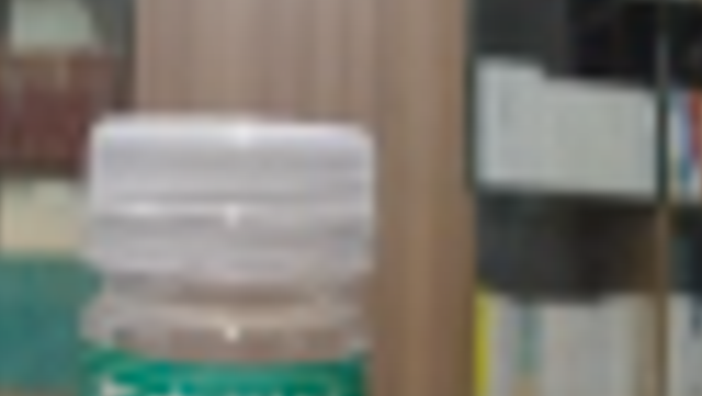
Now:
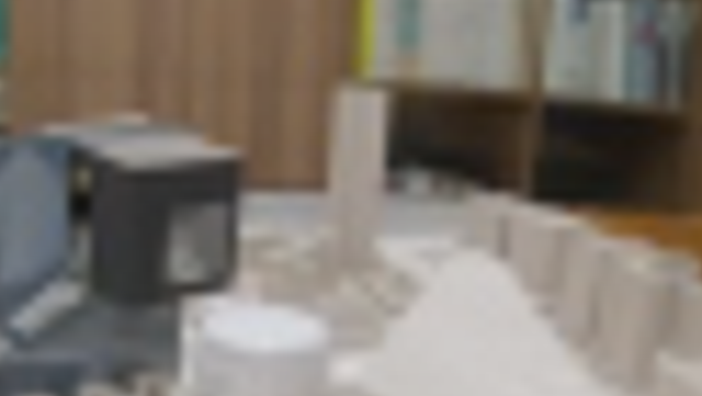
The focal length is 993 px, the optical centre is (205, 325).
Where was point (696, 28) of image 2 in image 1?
out of view
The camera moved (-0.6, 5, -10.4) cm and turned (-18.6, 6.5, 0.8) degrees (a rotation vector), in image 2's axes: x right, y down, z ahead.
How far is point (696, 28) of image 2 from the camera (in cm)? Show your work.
Same point in image 1: out of view, so can't triangulate
Depth ~ 228.2 cm
